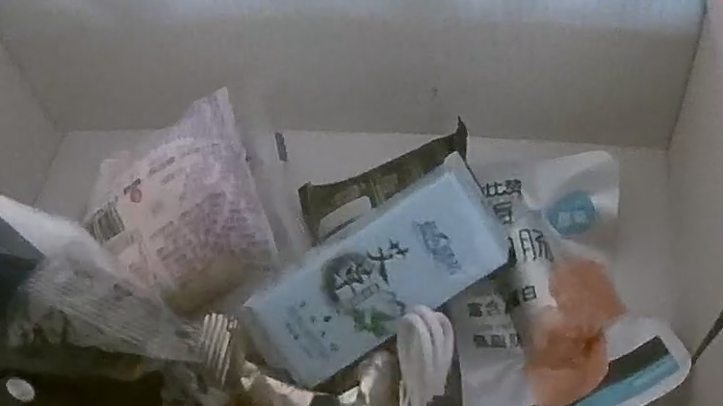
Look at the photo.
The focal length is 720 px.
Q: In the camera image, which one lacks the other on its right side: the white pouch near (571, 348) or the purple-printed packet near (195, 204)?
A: the white pouch
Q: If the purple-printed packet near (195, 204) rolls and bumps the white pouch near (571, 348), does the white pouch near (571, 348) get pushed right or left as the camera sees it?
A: right
